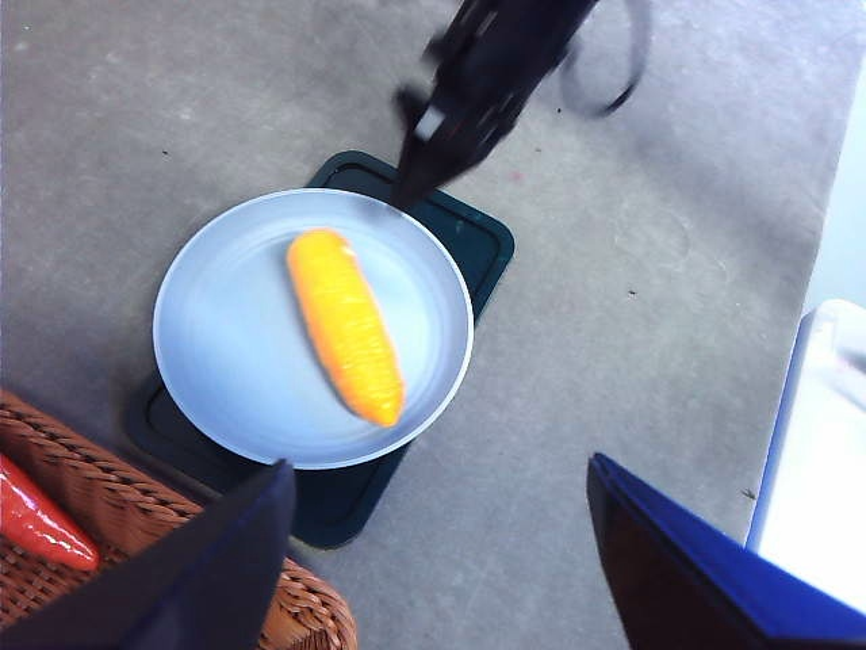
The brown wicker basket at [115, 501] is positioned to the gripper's left.
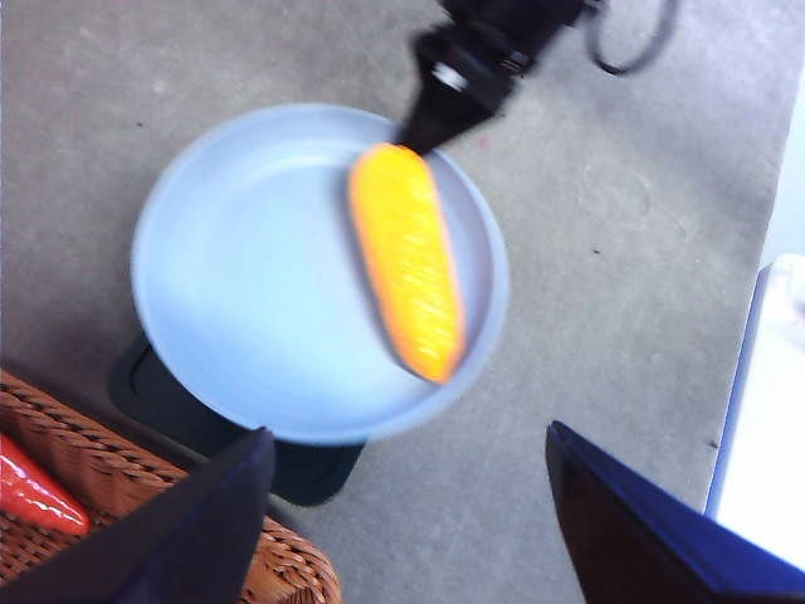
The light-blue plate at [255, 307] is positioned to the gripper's left.
